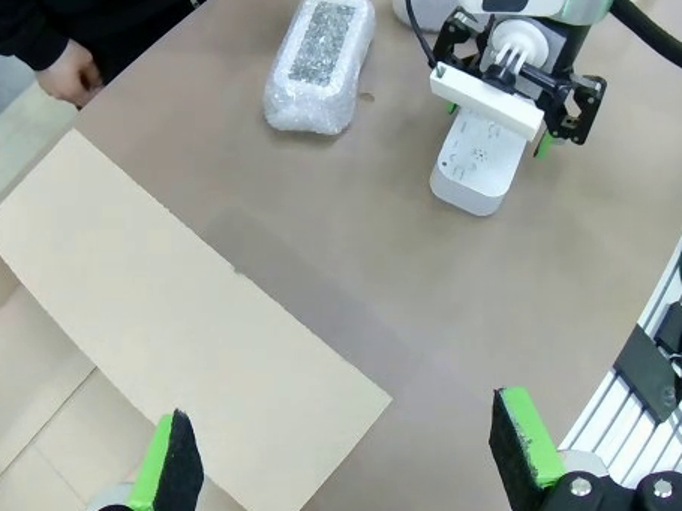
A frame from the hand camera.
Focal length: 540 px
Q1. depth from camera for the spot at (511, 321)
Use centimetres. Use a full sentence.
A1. From where the picture was taken, the spot at (511, 321) is about 47.8 cm away.

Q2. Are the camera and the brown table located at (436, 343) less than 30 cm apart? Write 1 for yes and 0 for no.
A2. 0

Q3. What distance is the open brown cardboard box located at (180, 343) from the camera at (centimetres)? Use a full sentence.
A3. The distance from the camera to the open brown cardboard box located at (180, 343) comes out to 36.2 cm.

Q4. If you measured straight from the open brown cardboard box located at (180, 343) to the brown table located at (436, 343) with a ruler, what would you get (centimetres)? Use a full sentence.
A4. Measured point to point, the open brown cardboard box located at (180, 343) and the brown table located at (436, 343) are 22.5 cm apart.

